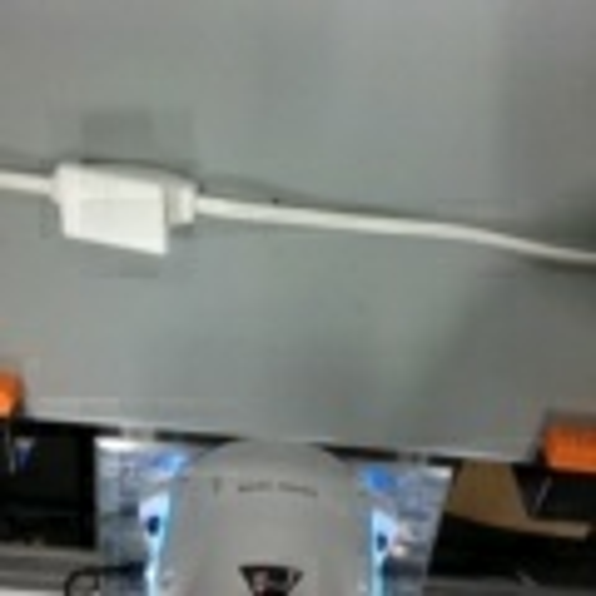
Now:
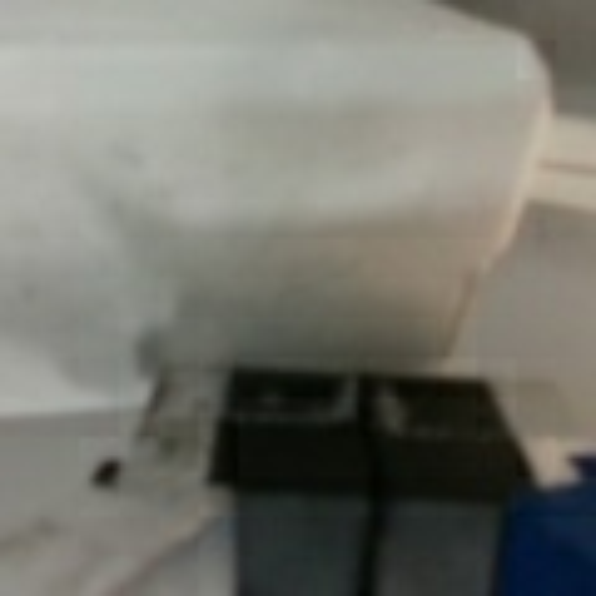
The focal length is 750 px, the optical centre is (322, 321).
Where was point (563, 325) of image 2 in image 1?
[221, 245]
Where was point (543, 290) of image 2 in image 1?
[214, 236]
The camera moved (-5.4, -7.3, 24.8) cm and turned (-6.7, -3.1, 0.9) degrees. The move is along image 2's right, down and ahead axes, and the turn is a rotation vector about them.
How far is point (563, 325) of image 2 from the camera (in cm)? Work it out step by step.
In image 1: (221, 245)
Lens distortion: small
With the camera's turn undone = (221, 245) rotated by (6.7, 3.1, -0.9) degrees = (259, 157)
Parallax in x = 259 - 563 = -304 px
Pixels from centre = 259 - 322 = -63 px
Depth = (focal length * move right - pixels from centre * move ahead) / parallax = (750 * (-5.4) - (-63) * 24.8) / (-304) = (-4050 - (-1562.4)) / (-304) = -2487.6 / (-304) = 8.2 cm
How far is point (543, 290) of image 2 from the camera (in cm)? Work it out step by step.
In image 1: (214, 236)
Lens distortion: small
With the camera's turn undone = (214, 236) rotated by (6.7, 3.1, -0.9) degrees = (251, 148)
Parallax in x = 251 - 543 = -292 px
Pixels from centre = 251 - 322 = -71 px
Depth = (focal length * move right - pixels from centre * move ahead) / parallax = (750 * (-5.4) - (-71) * 24.8) / (-292) = (-4050 - (-1760.8)) / (-292) = -2289.2 / (-292) = 7.8 cm
